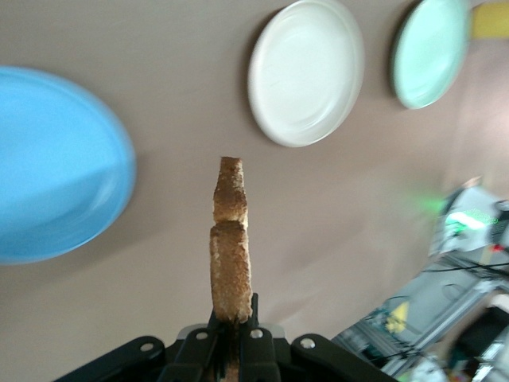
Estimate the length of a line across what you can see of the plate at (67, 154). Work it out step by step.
Real span: about 19.0 cm
Edges: (67, 80), (67, 251)
Apparent span = 251 - 80 = 171 px
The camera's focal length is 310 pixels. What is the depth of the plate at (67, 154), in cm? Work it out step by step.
Distance from the camera = focal length * real span / apparent span = 310 * 19.0 / 171 = 34.4 cm
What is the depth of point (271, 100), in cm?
44.0
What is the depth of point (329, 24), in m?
0.446
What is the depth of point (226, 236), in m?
0.139
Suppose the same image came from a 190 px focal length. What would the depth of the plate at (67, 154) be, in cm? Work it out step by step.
Distance from the camera = focal length * real span / apparent span = 190 * 19.0 / 171 = 21.1 cm
